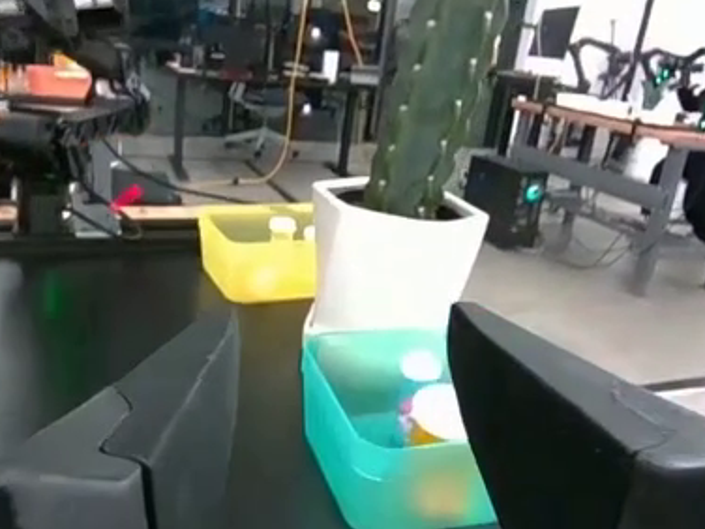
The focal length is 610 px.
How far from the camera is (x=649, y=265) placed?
3.071m

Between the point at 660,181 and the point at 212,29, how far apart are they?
270.7 cm

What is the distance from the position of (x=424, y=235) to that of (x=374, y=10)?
4742 mm

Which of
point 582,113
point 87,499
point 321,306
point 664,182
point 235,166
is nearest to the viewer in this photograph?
point 87,499

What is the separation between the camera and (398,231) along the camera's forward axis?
0.445 meters

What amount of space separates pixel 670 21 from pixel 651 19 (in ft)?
1.232

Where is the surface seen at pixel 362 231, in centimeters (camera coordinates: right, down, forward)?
(0.6, -2.4, 45.0)

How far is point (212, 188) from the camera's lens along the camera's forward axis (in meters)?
3.672

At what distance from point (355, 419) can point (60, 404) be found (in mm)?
203

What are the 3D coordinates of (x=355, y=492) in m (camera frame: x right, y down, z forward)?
(0.001, 0.121, 0.332)

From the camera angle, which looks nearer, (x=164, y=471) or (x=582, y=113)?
(x=164, y=471)

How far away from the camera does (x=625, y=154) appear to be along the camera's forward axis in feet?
11.648

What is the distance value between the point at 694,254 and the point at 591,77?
1.228 metres

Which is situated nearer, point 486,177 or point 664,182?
point 664,182

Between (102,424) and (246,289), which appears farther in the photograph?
(246,289)

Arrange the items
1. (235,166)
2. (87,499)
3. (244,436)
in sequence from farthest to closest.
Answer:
(235,166)
(244,436)
(87,499)

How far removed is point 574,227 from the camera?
3.789m

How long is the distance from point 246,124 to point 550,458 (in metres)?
4.894

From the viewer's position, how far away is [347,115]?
177.65 inches

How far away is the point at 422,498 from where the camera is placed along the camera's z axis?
1.084 ft

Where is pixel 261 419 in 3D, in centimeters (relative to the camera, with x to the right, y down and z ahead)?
(-6.4, 10.7, 42.6)

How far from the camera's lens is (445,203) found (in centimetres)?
52.0

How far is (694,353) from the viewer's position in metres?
2.543
